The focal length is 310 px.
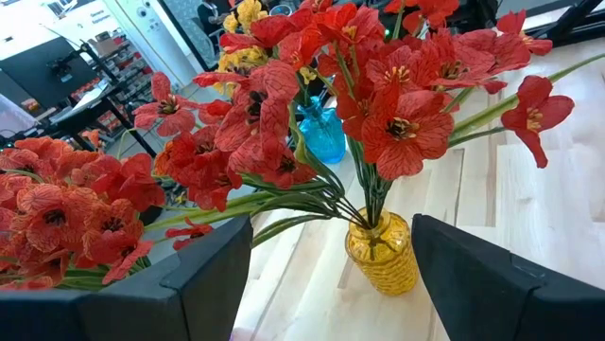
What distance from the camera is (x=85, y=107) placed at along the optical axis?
268.8 cm

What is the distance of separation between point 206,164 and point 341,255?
322mm

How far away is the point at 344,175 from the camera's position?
0.565m

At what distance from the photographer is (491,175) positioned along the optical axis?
42.3 centimetres

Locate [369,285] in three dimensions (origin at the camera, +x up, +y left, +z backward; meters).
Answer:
(-0.139, -0.079, -0.379)

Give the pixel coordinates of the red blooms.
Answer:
[379, 85]

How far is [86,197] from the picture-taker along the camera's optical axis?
0.553ft

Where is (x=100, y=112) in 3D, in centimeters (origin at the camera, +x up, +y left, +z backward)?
(57.3, 192.4, -285.4)

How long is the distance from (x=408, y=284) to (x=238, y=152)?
12.24 inches

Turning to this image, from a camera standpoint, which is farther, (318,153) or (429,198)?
(318,153)

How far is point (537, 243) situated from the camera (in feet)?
1.082

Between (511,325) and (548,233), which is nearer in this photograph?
(511,325)

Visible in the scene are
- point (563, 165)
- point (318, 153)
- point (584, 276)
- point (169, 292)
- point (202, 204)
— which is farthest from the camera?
point (318, 153)

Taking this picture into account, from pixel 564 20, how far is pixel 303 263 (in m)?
0.637

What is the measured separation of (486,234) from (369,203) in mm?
170

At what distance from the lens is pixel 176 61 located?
5.370 m

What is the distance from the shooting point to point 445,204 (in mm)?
420

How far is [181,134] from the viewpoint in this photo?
0.154 m
